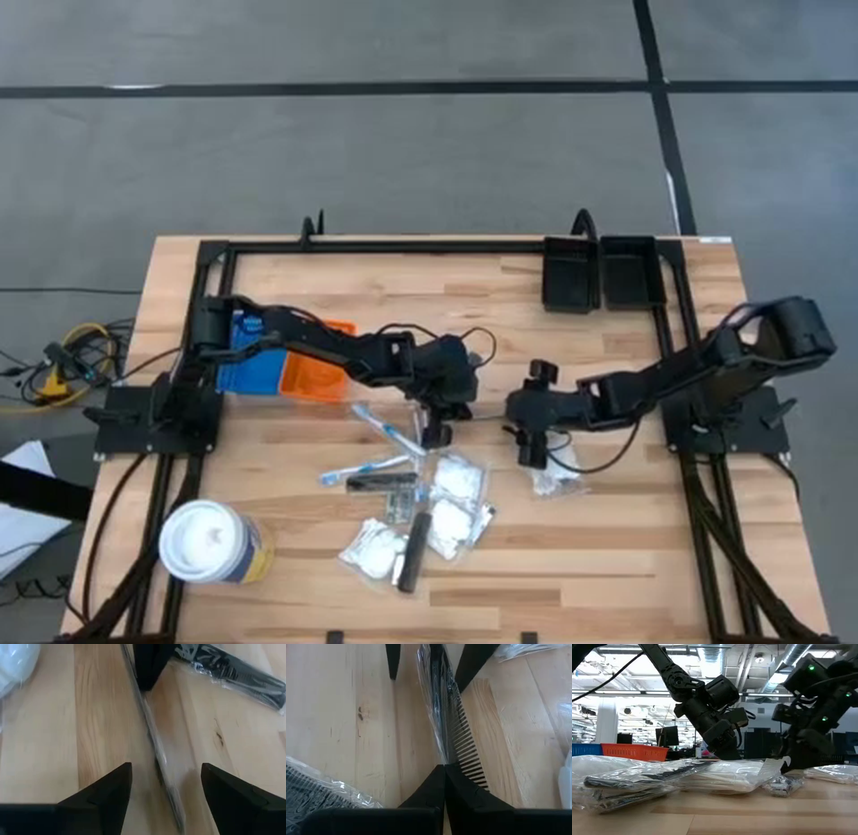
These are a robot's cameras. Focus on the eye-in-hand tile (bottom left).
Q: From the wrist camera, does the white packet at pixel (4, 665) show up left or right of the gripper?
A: Left, that's it.
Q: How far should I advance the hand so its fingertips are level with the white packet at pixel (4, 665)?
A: Roughly 1.6 centimeters ahead of the tips.
